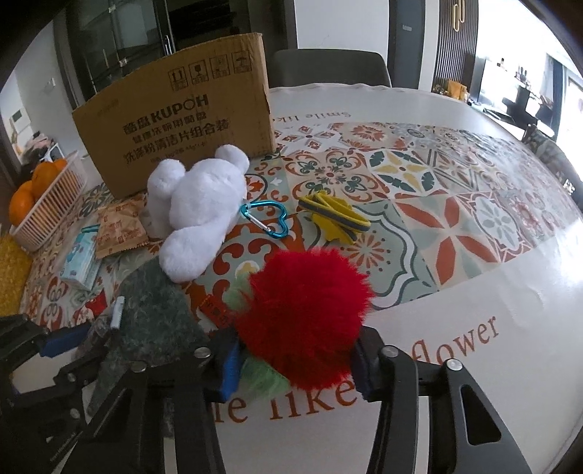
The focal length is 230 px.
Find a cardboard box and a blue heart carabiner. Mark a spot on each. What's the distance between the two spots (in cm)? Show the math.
Cardboard box: pixel (199, 99), depth ≈ 17.5 cm
Blue heart carabiner: pixel (246, 208), depth ≈ 17.9 cm
Gap in the image plane ≈ 13.2 cm
Depth gap = 17.9 - 17.5 = 0.4 cm
Total distance = √(gap in the image plane² + depth gap²) = √(13.2² + 0.4²) = 13.2 cm
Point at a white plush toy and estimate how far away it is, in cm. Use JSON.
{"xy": [193, 206], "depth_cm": 14.7}
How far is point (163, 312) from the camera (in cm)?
12.2
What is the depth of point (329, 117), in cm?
33.0
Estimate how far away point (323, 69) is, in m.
0.49
